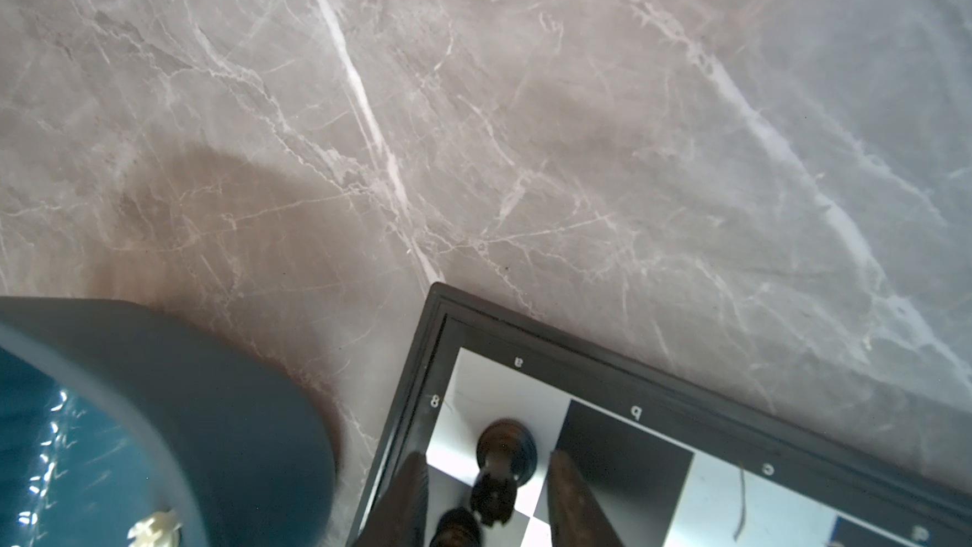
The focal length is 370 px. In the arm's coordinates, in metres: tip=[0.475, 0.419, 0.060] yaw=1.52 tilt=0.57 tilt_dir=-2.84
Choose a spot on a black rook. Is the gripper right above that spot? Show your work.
Black rook: at (505, 442)
Where the gripper would land: (482, 471)
Gap right in the picture ≈ 0.004 m
Gap up in the picture ≈ 0.003 m
Picture right, in the arm's axes = (cos(yaw), sin(yaw)) = (cos(1.52), sin(1.52)) = (0.051, 0.999)
Picture up, in the arm's axes = (-sin(yaw), cos(yaw)) = (-0.999, 0.051)
Move = gap right × picture right + gap up × picture up = 0.004 × (0.051, 0.999) + 0.003 × (-0.999, 0.051) = (-0.003, 0.004) m
New position = tip + move = (0.475, 0.419) + (-0.003, 0.004) = (0.472, 0.423) m
Distance to move = √((-0.003)² + 0.004²) = 0.005 m
Lined up (within 0.02 m)? 0.005 < 0.02, so yes
